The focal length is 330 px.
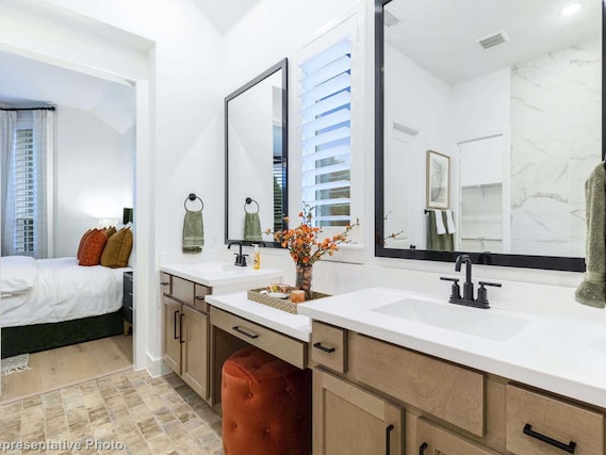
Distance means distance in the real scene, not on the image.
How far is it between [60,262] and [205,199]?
261 cm

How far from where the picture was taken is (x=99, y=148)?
5.67m

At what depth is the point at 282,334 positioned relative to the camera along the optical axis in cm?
139

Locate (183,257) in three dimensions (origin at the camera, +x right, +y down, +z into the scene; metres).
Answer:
(-0.96, 0.24, 2.74)

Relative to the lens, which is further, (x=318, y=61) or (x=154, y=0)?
(x=154, y=0)

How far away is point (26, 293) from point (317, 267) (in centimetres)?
268

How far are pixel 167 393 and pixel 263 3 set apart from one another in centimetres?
287

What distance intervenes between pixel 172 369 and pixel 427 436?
2.06 m

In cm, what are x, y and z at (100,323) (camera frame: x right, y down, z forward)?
(-199, 95, 338)

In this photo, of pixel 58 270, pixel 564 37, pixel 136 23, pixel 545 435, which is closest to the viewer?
pixel 545 435

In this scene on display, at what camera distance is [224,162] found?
9.57 feet

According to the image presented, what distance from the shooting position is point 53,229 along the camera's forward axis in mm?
5329

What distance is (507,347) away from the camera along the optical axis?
2.63 ft

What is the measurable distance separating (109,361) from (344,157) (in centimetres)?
260

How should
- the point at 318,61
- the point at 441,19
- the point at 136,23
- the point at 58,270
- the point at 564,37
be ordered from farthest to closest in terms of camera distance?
the point at 58,270, the point at 136,23, the point at 318,61, the point at 441,19, the point at 564,37

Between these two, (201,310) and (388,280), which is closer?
(388,280)

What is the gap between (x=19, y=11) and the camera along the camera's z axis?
225 centimetres

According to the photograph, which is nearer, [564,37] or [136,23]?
[564,37]

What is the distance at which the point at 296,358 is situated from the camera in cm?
132

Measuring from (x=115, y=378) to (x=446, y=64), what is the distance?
2972 mm

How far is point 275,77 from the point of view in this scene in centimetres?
231

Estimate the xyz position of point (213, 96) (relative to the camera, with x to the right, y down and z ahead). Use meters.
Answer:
(-0.76, -1.13, 2.90)

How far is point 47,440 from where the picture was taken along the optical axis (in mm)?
1844
